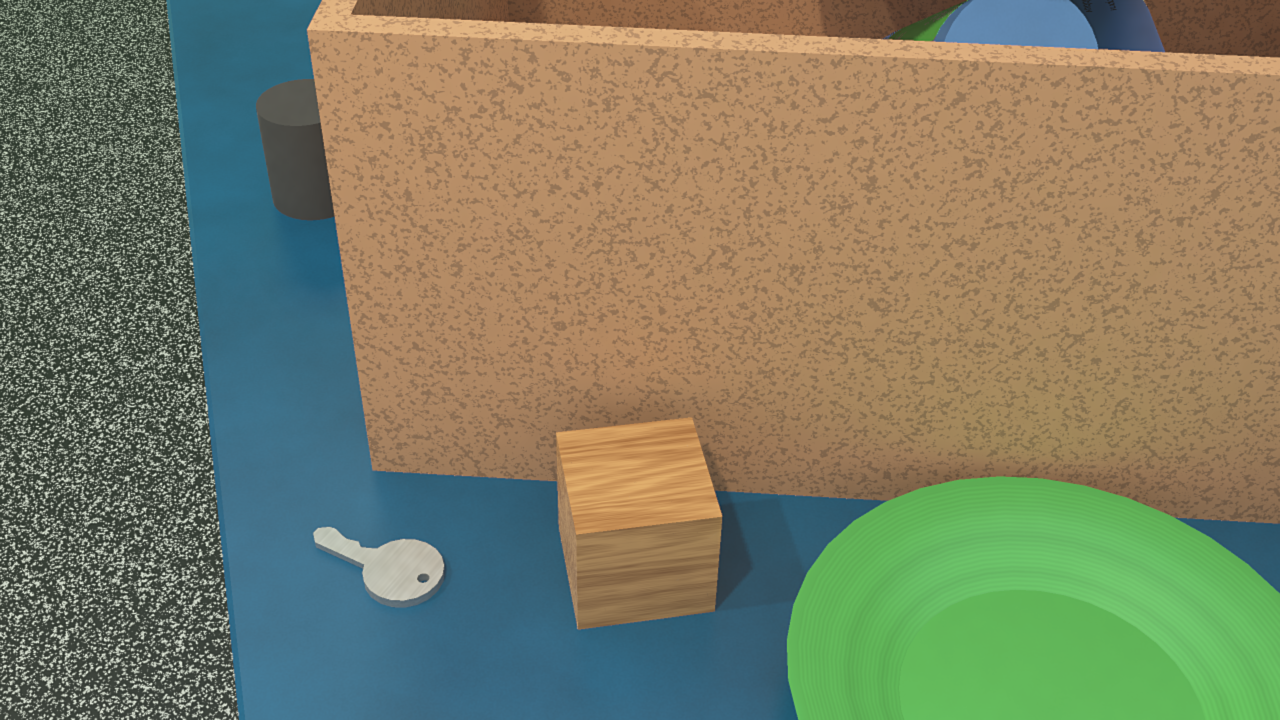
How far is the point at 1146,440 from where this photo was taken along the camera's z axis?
0.47 meters

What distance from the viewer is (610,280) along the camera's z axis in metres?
0.44

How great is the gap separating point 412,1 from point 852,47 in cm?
16.5

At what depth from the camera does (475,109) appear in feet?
1.32

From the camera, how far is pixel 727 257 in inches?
16.92

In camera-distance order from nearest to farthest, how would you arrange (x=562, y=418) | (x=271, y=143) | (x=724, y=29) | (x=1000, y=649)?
(x=1000, y=649), (x=562, y=418), (x=271, y=143), (x=724, y=29)

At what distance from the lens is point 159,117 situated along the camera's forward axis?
79.45 inches

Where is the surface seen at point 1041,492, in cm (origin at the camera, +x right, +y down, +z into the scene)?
(13.3, 4.4, 47.1)

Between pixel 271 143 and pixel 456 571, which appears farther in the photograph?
pixel 271 143

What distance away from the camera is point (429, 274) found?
1.448ft

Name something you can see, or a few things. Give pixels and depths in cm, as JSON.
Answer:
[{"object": "cylinder", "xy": [295, 150], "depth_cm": 59.1}, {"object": "block", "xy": [637, 522], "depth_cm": 42.3}]

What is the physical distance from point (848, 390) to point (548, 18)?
0.32m

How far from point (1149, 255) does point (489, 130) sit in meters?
0.20

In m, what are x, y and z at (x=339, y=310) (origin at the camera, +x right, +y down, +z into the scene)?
(-0.120, -0.020, 0.567)

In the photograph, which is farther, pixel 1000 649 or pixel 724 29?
pixel 724 29

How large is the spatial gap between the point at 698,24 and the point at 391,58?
0.33 meters

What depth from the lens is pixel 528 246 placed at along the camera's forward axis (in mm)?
432

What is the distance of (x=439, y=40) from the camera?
0.39m
